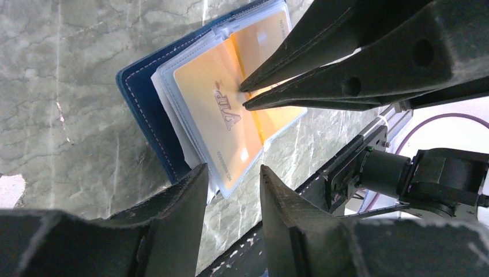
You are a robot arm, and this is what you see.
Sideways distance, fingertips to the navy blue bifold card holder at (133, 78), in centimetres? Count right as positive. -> -4.6
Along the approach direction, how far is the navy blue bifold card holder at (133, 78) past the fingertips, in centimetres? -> 1.5
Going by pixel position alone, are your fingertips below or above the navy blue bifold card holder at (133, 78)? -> below
